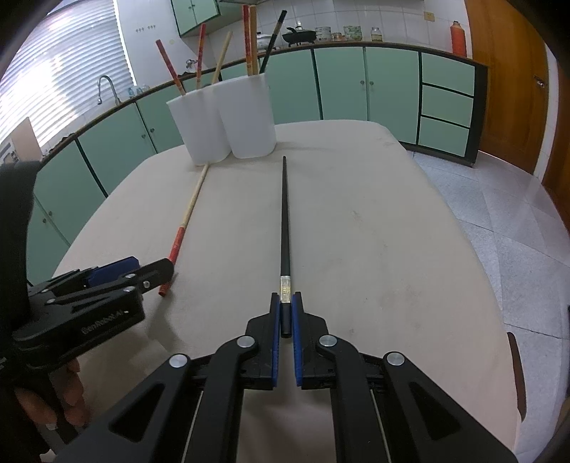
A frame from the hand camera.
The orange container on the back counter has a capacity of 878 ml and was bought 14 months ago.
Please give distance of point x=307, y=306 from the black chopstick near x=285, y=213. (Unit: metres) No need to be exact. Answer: 0.09 m
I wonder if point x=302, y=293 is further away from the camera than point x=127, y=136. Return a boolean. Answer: False
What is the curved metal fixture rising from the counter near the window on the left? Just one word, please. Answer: Faucet
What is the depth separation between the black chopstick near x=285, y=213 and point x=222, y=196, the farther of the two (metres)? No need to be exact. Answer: 0.05 m
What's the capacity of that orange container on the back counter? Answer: The orange container has a capacity of 878 ml.
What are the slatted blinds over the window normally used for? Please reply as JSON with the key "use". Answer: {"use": "controlling light and giving privacy"}
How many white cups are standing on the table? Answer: Two white cups
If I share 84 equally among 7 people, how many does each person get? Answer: Each person gets 12.
